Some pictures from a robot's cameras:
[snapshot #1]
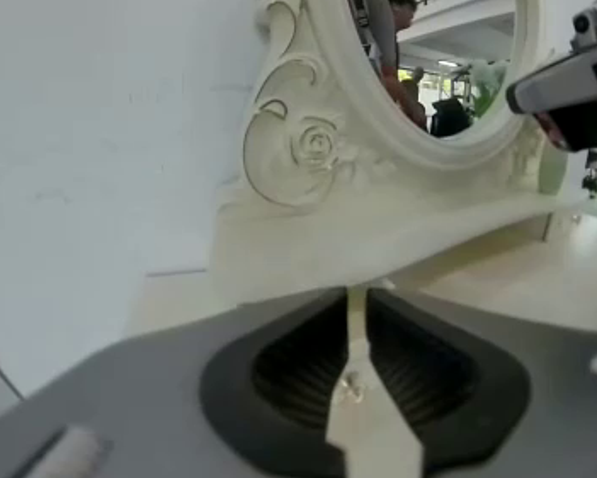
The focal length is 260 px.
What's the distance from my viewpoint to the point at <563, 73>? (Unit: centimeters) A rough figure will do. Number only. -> 8
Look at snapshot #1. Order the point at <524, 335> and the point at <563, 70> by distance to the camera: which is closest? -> point at <524, 335>
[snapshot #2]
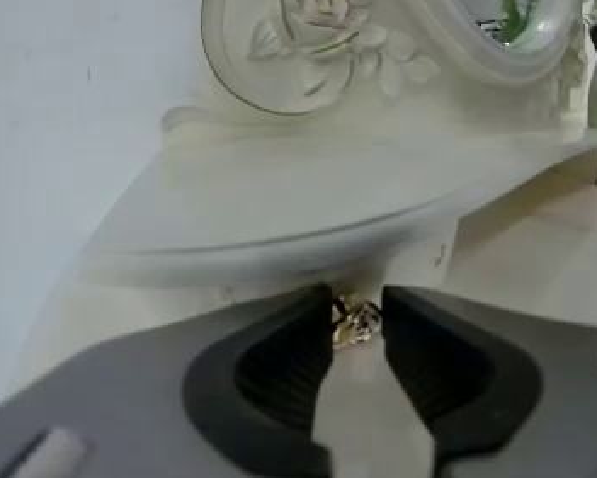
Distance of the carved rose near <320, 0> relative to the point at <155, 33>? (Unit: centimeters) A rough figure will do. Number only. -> 15
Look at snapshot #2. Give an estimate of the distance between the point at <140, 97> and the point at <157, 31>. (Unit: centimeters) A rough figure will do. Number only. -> 6
